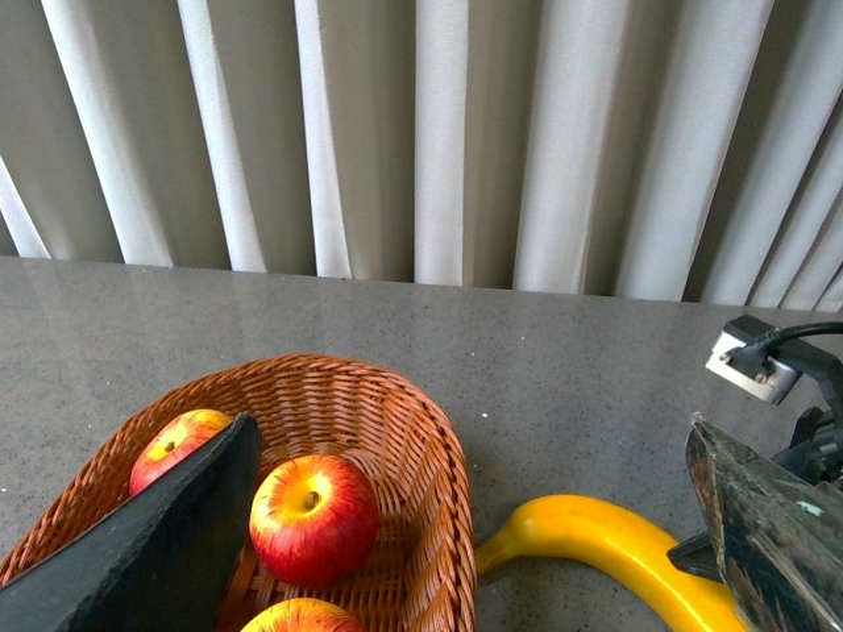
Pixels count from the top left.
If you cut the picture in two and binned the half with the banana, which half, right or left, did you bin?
Right.
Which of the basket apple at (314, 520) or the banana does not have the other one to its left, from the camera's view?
The basket apple.
